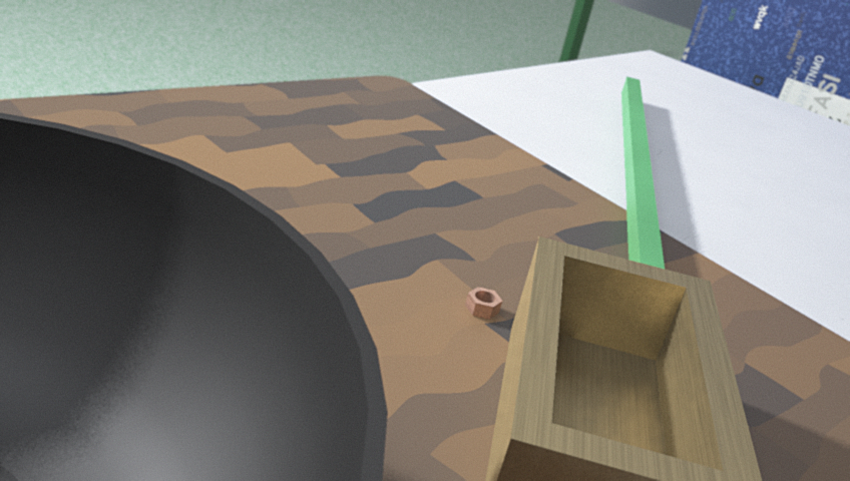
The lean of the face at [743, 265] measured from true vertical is 90 degrees.
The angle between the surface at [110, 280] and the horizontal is 53 degrees.
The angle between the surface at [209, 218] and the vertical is 9 degrees.
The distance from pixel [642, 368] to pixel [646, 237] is 8 cm.
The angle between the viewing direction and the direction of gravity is 61 degrees.
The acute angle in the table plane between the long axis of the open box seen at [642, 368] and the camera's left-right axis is 79 degrees.
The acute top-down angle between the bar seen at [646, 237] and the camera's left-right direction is 78 degrees.
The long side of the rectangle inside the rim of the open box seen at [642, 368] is 7 cm.
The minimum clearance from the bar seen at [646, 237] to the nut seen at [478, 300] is 5 cm.
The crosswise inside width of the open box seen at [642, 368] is 3 cm.
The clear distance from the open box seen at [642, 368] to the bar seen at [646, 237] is 3 cm.
